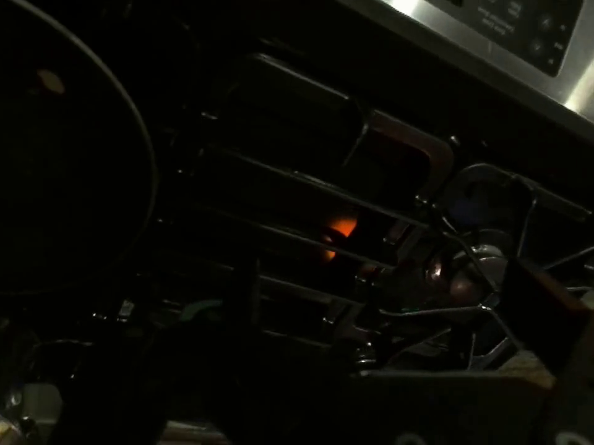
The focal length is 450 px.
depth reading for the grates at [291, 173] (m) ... 0.34
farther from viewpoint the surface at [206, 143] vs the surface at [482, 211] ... surface at [482, 211]
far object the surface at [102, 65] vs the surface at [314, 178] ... surface at [314, 178]
